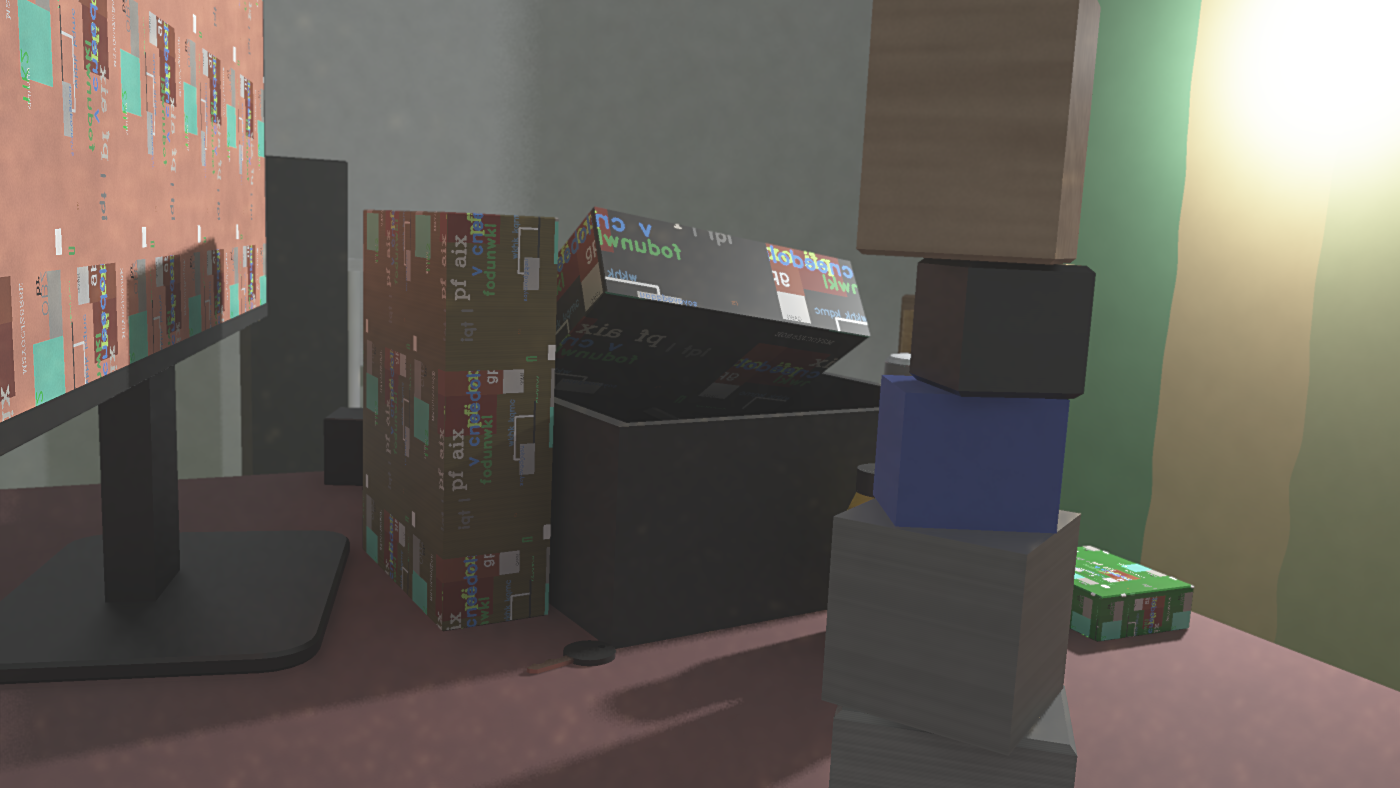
the surface at (604, 33) distance from the cube at (1002, 328) (centimeters): 314.3
the surface at (604, 33) depth from viewpoint (centimeters): 316.3
farther from lens, the cube at (1002, 328) or the box at (694, 319): box
the block at (968, 459) depth (centimeters): 22.2
real distance the block at (968, 459) to the box at (694, 319) (centimeters): 47.4
Euclidean the surface at (181, 447)–the surface at (340, 461) (centimeters): 236.4
farther target (the surface at (181, 447), the surface at (1046, 556)): surface at (181, 447)
